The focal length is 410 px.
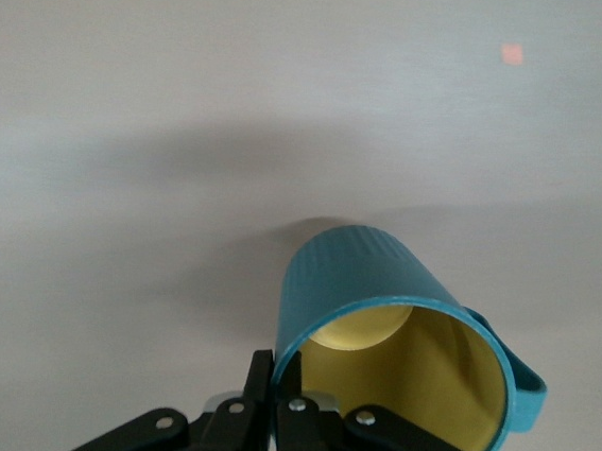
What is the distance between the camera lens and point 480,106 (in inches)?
9.28

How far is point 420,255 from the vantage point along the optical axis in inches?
10.22

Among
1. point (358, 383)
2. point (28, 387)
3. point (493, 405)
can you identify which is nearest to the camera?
point (493, 405)

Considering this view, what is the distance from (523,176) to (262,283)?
175 millimetres

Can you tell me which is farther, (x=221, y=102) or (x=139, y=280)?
(x=139, y=280)

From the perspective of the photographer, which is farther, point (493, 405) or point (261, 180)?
point (261, 180)

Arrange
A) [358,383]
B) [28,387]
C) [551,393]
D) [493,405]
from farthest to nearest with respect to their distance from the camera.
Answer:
[28,387] > [551,393] > [358,383] > [493,405]

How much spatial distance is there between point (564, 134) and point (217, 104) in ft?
0.67

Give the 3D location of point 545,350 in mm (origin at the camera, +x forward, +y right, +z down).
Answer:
(270, 162, 83)

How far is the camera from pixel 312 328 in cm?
13.4

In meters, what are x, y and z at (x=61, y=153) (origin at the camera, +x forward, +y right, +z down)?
(0.259, -0.152, -0.046)

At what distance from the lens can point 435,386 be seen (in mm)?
193

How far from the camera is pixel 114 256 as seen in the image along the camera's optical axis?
273 mm

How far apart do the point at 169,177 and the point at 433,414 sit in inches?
7.78

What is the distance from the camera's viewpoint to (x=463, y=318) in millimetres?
135

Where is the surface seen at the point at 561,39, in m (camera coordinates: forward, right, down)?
(0.225, 0.145, -0.103)

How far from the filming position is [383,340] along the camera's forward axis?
0.24m

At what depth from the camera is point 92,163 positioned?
25.9 centimetres

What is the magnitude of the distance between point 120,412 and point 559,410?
31.2 cm

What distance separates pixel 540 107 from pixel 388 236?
4.52 inches

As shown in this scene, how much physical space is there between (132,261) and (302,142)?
13.7 cm

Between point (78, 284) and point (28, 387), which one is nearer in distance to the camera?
point (78, 284)

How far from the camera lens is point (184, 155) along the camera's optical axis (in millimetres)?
254
